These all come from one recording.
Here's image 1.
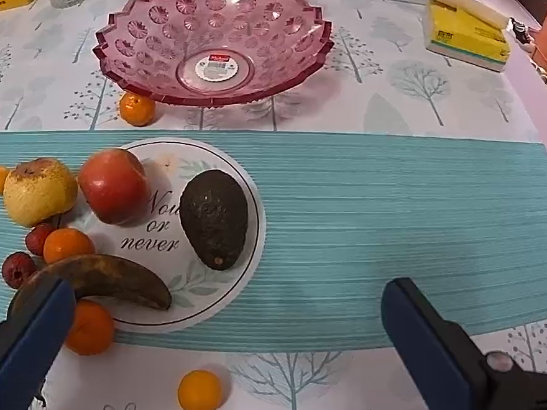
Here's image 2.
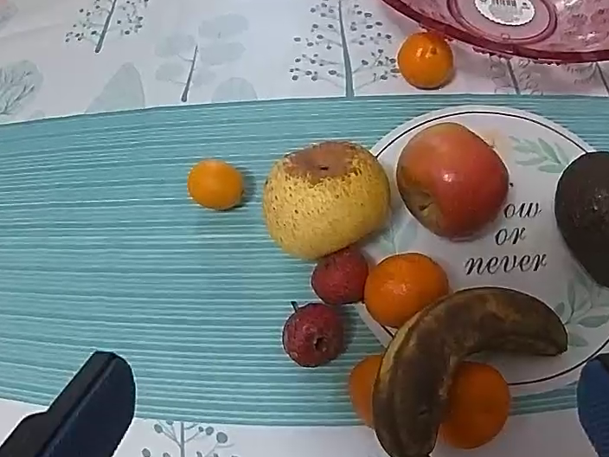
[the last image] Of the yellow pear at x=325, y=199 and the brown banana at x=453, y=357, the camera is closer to the brown banana.
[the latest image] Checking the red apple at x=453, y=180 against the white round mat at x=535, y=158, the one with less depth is the red apple.
